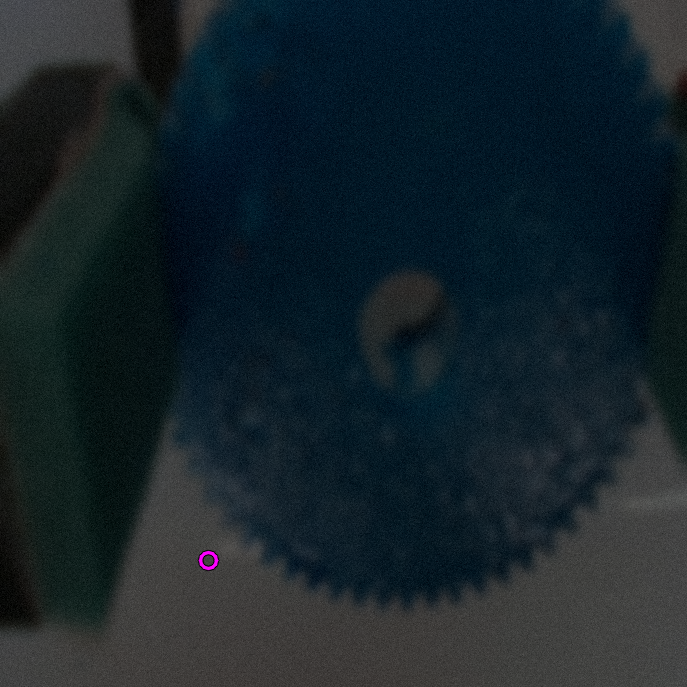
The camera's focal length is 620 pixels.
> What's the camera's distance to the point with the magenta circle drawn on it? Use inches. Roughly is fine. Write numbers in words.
Fourteen inches
